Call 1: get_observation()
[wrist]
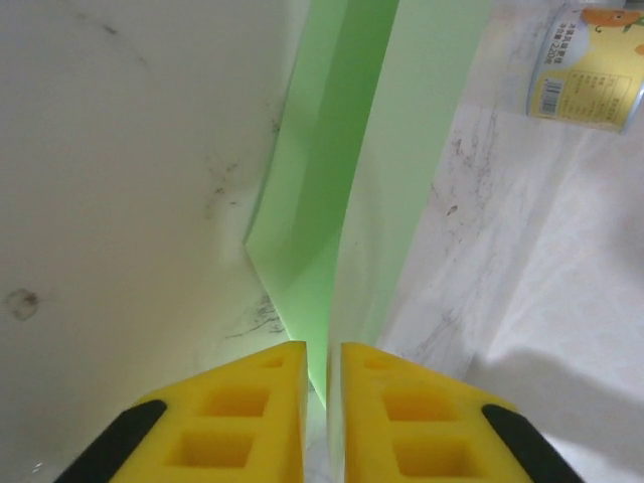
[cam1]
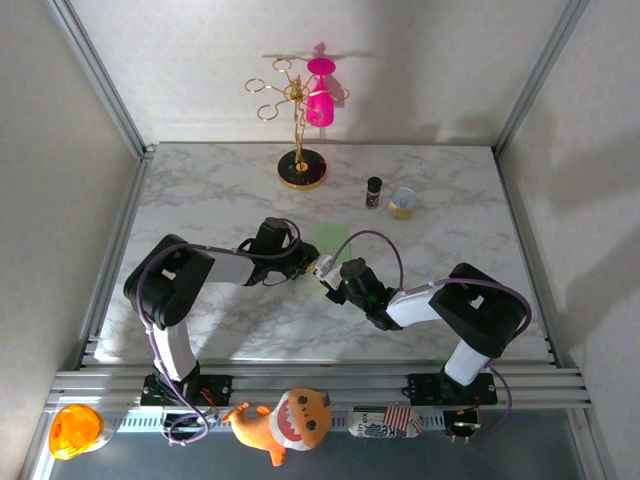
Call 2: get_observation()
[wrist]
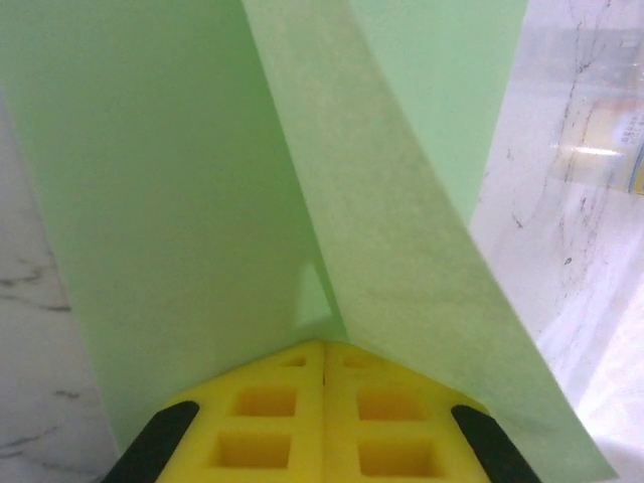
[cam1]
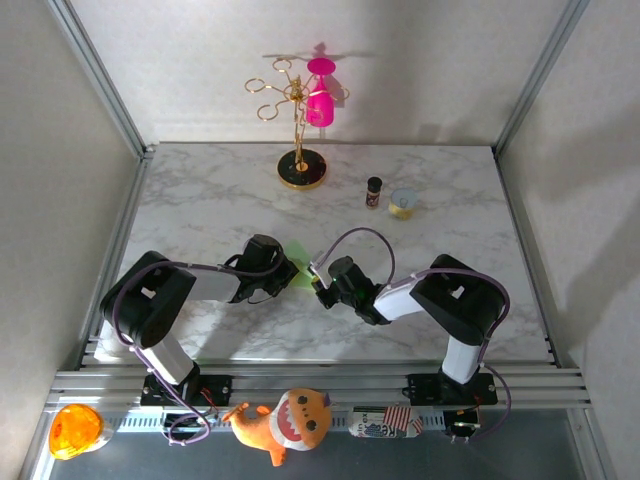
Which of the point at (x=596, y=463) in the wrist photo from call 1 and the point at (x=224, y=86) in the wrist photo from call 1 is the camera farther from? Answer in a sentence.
The point at (x=596, y=463) in the wrist photo from call 1 is deeper.

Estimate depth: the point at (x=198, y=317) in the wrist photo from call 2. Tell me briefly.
About 6.5 centimetres.

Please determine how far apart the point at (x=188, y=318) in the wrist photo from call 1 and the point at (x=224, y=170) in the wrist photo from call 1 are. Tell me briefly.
roughly 3.3 centimetres

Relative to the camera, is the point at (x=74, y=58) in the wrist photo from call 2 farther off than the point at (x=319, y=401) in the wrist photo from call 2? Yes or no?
No

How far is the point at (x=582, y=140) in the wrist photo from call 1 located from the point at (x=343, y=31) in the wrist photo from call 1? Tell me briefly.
Looks like 64.3 centimetres.

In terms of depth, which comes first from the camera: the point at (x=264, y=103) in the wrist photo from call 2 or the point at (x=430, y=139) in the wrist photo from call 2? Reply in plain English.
Closer: the point at (x=264, y=103) in the wrist photo from call 2

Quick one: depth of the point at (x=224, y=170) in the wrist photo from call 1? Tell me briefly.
Maybe 7.9 centimetres.

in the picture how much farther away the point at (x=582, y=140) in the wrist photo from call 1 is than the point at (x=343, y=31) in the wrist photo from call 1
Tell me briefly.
Roughly 50.2 centimetres farther from the camera.

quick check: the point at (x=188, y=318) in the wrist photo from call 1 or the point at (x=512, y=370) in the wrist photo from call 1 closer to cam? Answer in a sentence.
The nearer one is the point at (x=188, y=318) in the wrist photo from call 1.

